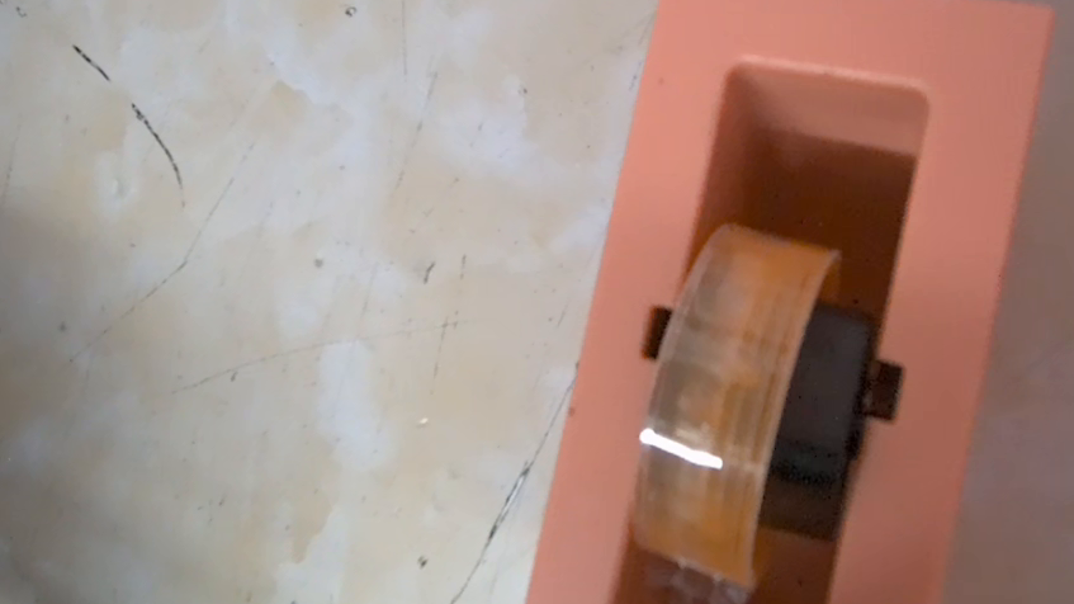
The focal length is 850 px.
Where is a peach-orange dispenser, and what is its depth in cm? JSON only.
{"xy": [770, 418], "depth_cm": 8.7}
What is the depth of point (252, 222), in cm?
18.6
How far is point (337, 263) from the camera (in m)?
0.18
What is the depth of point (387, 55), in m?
0.18
